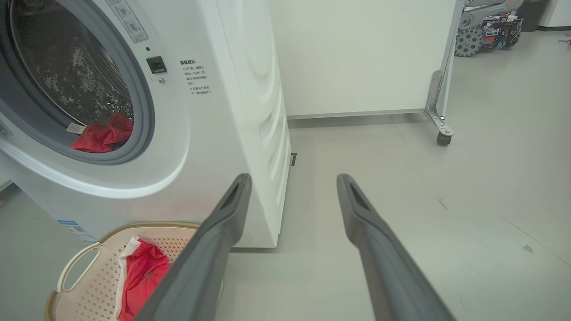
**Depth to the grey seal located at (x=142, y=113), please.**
roughly 356 millimeters

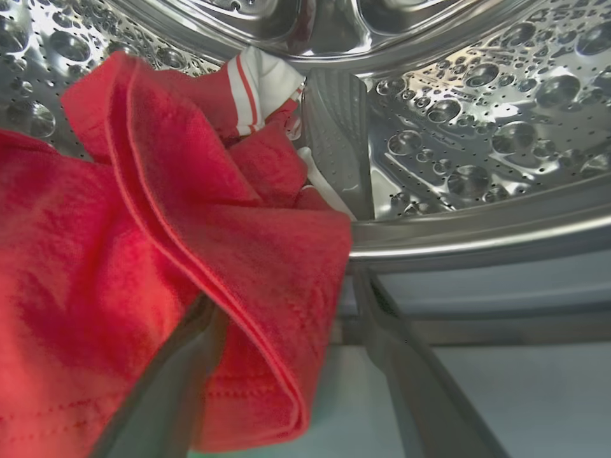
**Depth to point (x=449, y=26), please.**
roughly 292 millimeters

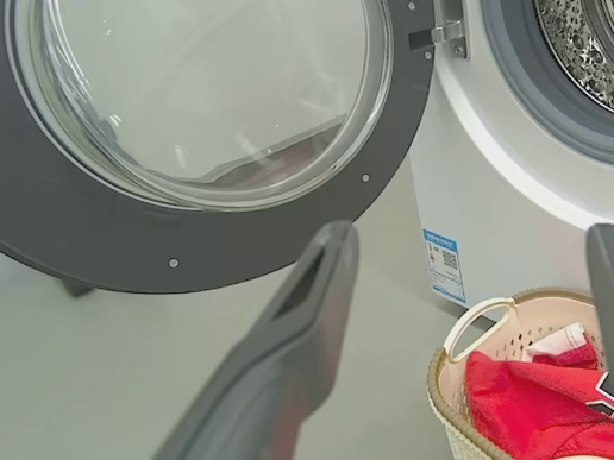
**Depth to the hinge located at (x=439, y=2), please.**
roughly 626 millimeters

